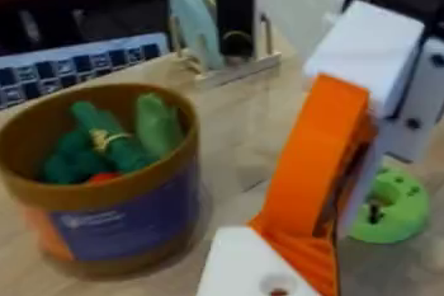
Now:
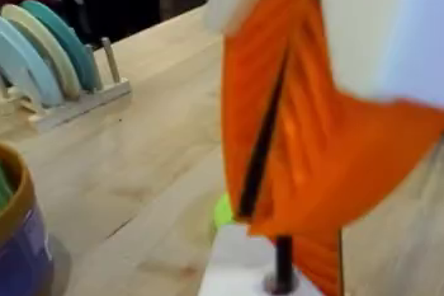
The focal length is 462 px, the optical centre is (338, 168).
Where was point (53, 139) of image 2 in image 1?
[212, 97]
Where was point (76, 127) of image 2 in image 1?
[231, 90]
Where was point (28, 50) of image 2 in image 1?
[204, 17]
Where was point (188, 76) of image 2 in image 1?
hidden
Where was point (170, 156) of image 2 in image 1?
hidden
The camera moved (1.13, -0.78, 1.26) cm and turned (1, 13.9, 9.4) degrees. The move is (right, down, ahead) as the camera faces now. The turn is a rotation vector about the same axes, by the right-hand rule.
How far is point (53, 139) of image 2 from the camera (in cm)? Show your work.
Same point in image 1: (212, 97)
Lens distortion: small
Corrected for the turn = (212, 97) rotated by (-1, -13.9, -9.4) degrees = (70, 132)
Shift in x = 70 − 53 = 17 px
Pixels from centre = 70 − 338 = -268 px
Depth = (focal length × move right − pixels from centre × move ahead) ÷ shift = (462 × 1.13 − (-268) × 1.26) ÷ 17 = (522.06 − (-337.68)) ÷ 17 = 859.74 ÷ 17 = 50.6 cm
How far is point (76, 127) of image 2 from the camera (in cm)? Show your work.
Same point in image 1: (231, 90)
Lens distortion: small
Corrected for the turn = (231, 90) rotated by (-1, -13.9, -9.4) degrees = (92, 121)
Shift in x = 92 − 76 = 16 px
Pixels from centre = 92 − 338 = -246 px
Depth = (focal length × move right − pixels from centre × move ahead) ÷ shift = (462 × 1.13 − (-246) × 1.26) ÷ 16 = (522.06 − (-309.96)) ÷ 16 = 832.02 ÷ 16 = 52.0 cm
